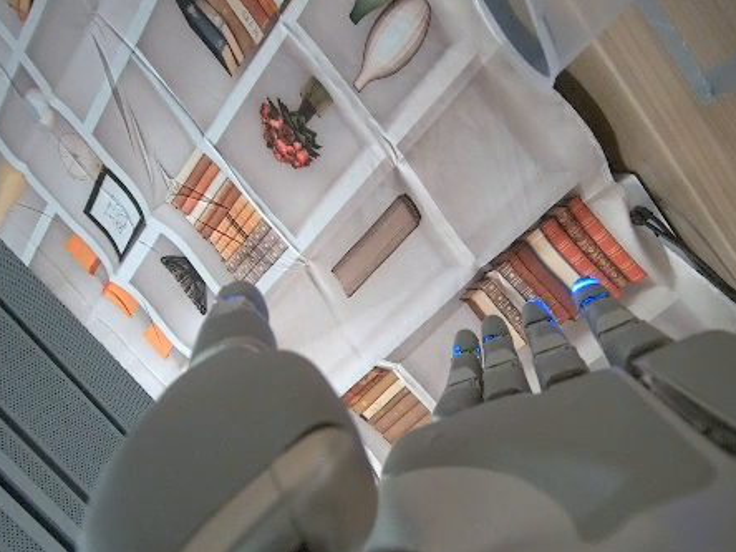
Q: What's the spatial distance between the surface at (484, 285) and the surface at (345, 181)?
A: 24.3 cm
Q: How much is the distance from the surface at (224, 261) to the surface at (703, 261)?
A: 66.4 cm
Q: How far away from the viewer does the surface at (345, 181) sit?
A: 54.9 cm
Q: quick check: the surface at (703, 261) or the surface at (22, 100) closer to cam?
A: the surface at (703, 261)
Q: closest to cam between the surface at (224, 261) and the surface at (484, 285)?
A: the surface at (484, 285)
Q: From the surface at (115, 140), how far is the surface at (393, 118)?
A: 44.8 cm
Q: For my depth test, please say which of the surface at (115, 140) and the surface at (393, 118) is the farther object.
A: the surface at (115, 140)
